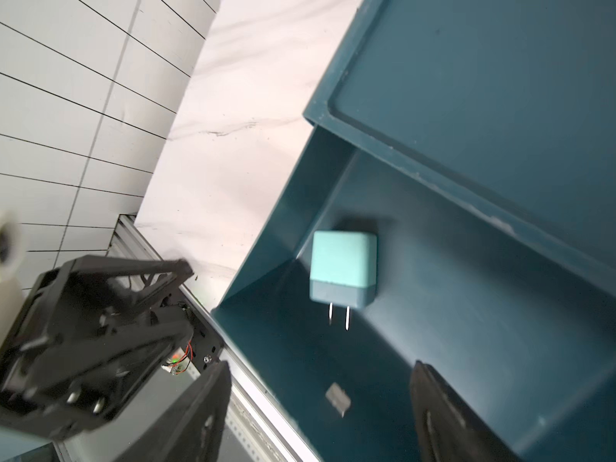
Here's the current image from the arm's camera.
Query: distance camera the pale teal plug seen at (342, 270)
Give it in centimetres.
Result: 16.7 centimetres
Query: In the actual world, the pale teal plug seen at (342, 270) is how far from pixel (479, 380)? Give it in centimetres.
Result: 10.1 centimetres
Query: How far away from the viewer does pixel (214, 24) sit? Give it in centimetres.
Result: 53.4 centimetres
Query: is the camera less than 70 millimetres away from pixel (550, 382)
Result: nope
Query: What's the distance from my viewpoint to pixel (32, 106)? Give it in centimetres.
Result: 45.1 centimetres
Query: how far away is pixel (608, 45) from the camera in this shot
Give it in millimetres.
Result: 83 millimetres
